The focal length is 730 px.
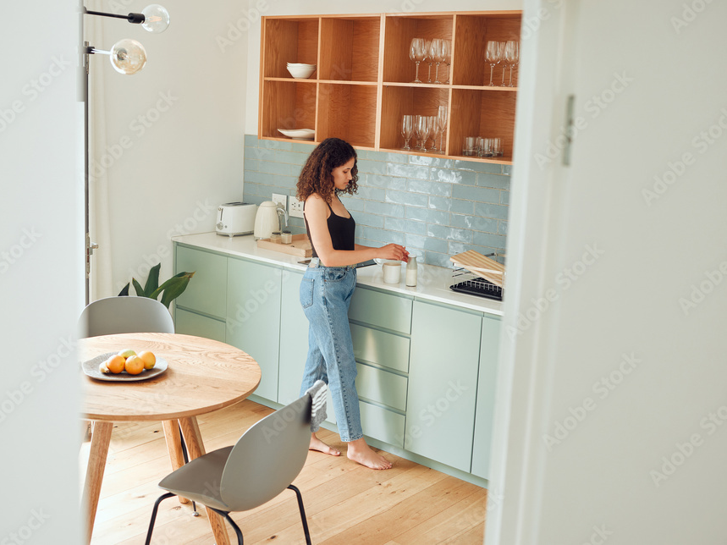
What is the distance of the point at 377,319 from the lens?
3548 millimetres

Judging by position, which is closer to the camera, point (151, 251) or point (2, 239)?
point (2, 239)

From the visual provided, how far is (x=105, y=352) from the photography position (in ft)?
8.74

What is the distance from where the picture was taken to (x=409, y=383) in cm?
349

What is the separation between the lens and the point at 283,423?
2114mm

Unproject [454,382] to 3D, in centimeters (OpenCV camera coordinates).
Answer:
(41, 50, 333)

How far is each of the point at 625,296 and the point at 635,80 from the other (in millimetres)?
258

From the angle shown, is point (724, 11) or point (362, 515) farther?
point (362, 515)

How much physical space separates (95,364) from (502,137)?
7.43 feet

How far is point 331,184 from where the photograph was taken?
3.37m

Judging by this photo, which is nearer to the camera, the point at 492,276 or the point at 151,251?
the point at 492,276

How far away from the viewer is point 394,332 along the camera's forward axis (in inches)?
138

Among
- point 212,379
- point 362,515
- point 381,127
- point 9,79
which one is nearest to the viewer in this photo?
point 9,79

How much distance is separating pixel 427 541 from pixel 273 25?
3053mm

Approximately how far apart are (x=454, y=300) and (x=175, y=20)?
2352 mm

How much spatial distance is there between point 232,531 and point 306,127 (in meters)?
2.54

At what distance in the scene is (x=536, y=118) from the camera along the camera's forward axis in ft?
2.86

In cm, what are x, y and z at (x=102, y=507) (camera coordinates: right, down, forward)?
(-107, 97, 300)

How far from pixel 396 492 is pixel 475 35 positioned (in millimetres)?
2220

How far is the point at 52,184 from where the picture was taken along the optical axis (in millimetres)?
854

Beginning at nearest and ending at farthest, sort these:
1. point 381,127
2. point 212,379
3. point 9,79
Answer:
point 9,79 → point 212,379 → point 381,127

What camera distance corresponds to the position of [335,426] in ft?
12.8

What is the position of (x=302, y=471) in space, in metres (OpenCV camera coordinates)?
(-0.29, 0.94, 3.45)
